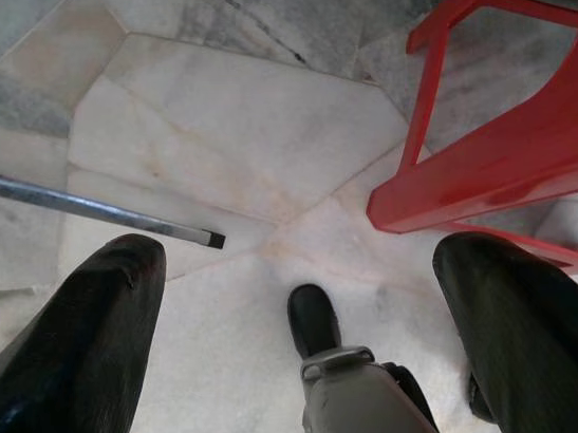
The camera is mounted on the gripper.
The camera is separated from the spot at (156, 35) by 0.674 meters.
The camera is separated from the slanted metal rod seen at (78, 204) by 0.457 meters.
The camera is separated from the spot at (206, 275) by 0.652 meters.
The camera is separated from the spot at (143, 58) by 0.671 meters.
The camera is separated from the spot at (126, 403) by 0.075 meters.
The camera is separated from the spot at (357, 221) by 0.666 meters.
